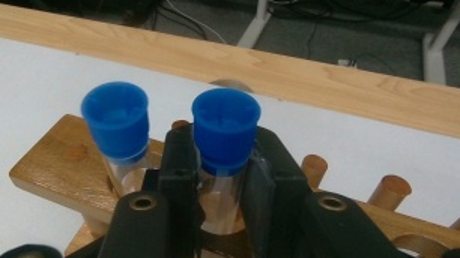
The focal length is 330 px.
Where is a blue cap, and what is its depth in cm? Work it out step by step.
Location: (227, 110)
Edges: (226, 89), (226, 174)
Size in pixels = 174 - 89 = 85 px
Actual size ≈ 2.0 cm
Distance from the camera = focal length · actual size / size in pixels = 330 · 2.0 / 85 = 7.8 cm
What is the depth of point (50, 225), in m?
0.196
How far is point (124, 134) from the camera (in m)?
0.079
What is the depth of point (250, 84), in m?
0.319
